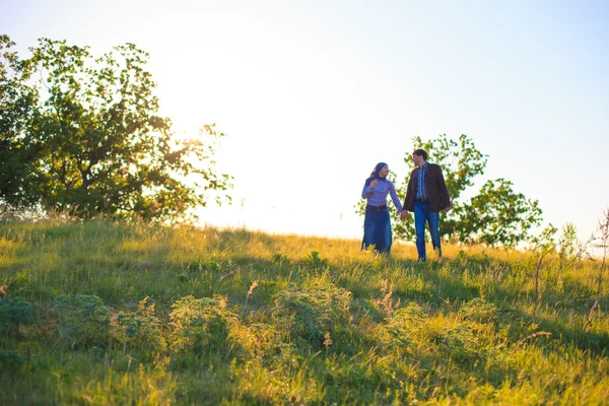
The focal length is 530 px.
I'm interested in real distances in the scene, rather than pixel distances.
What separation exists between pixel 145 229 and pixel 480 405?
885 cm

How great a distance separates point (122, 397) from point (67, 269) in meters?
4.31

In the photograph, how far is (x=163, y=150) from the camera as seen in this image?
24.7 m

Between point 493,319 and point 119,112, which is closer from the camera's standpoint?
point 493,319

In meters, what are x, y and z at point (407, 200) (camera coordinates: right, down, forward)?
(2.21, -0.05, 11.31)

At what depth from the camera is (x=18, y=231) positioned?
10.2 metres

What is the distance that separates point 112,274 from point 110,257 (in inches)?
41.2

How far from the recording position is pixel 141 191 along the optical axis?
24.6 m

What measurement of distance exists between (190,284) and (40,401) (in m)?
3.53

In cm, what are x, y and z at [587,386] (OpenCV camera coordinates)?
(273, 177, 509)

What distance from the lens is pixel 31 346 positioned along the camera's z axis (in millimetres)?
4953

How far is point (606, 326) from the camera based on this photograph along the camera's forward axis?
272 inches

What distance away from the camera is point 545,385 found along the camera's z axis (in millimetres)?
4910

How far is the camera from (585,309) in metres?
8.16

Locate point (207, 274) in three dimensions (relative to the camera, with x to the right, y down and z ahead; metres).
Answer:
(-1.48, 1.09, 8.05)

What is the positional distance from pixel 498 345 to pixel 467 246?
8586 millimetres

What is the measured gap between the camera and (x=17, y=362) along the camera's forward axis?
4500mm

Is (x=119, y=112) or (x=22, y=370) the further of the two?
(x=119, y=112)

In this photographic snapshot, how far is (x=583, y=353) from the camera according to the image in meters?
6.04

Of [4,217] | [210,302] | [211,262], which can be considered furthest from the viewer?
[4,217]

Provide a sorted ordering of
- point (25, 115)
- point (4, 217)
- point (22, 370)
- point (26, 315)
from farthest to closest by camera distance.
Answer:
point (25, 115) > point (4, 217) > point (26, 315) > point (22, 370)

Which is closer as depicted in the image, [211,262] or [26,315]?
[26,315]

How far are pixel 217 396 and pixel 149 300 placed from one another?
2809 millimetres
